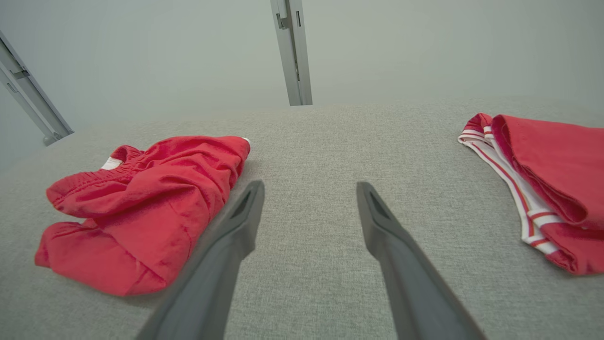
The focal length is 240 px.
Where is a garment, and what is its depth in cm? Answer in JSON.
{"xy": [541, 154], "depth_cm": 20.6}
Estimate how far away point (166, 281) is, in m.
0.161
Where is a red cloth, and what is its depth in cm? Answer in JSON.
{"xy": [149, 202], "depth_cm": 19.4}
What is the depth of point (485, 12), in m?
0.538
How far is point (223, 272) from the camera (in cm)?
6.9
